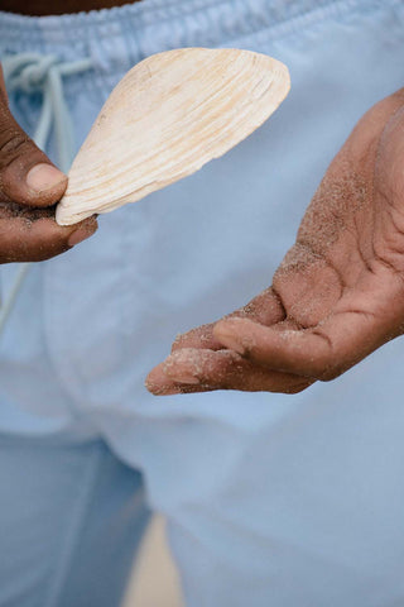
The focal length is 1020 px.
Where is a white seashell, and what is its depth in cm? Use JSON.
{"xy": [169, 124], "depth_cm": 42.2}
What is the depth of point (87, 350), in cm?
53.5
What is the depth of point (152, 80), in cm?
43.8
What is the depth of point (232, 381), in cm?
37.5
